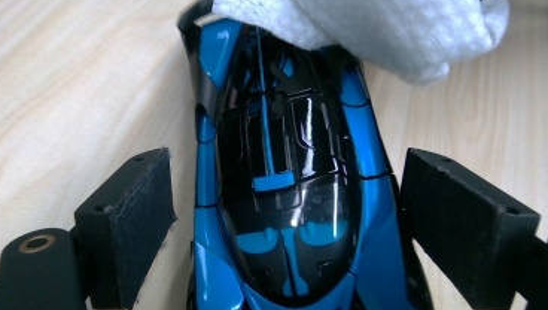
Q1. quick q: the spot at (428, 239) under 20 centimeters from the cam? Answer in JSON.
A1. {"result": true}

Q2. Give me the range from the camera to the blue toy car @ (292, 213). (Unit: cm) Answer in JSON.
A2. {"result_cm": 8.2}

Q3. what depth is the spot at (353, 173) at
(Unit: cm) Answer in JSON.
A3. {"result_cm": 8.6}

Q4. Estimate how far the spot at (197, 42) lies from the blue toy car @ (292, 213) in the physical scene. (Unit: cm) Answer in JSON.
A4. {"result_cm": 6.3}

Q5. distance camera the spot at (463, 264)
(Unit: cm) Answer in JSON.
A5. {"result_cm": 7.0}

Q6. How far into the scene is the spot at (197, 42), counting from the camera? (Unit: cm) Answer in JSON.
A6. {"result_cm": 10.3}

